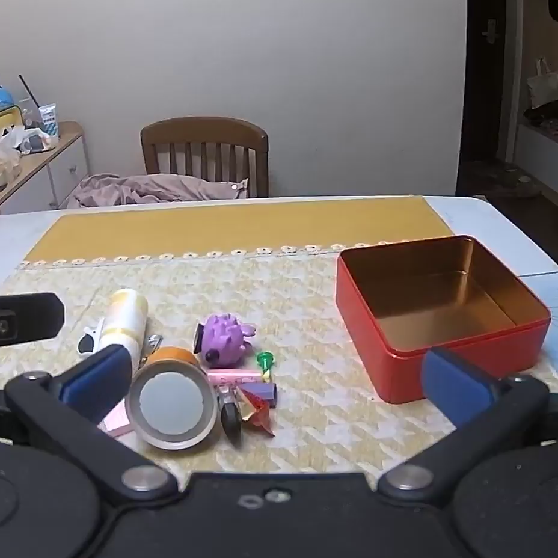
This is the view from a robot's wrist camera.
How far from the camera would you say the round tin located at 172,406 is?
34.2 centimeters

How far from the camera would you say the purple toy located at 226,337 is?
41.8 centimeters

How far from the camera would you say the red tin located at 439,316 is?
48.9 centimeters

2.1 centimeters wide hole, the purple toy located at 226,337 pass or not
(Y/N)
N

